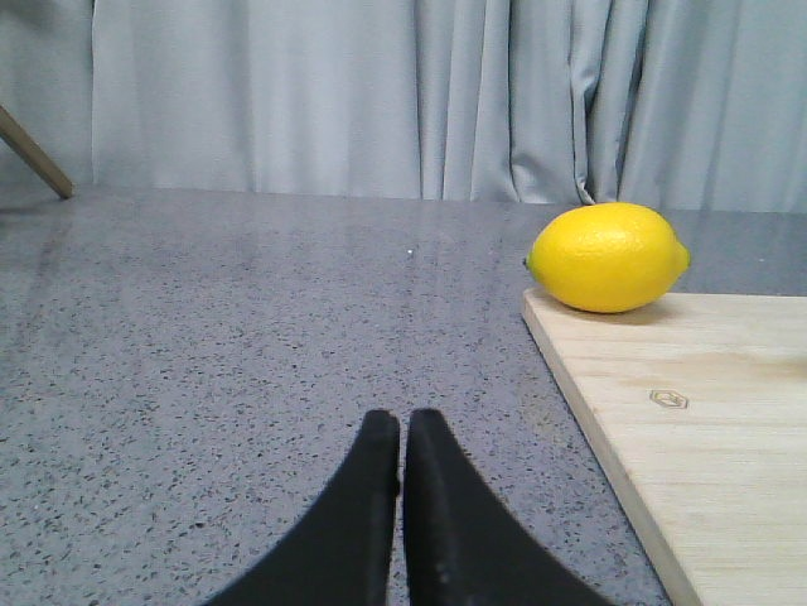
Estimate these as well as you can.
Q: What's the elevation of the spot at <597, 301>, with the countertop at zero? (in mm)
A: 34 millimetres
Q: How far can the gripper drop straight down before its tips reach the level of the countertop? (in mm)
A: 98 millimetres
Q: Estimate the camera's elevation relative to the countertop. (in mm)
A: 170 millimetres
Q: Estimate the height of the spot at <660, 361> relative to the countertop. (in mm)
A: 19 millimetres
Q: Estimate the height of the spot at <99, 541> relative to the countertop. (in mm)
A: 0 millimetres
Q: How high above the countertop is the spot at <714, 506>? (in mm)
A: 19 millimetres
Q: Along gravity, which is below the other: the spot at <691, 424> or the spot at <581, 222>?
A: The spot at <691, 424>
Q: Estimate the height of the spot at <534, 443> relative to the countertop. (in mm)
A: 0 millimetres
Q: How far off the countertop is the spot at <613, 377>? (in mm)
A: 19 millimetres
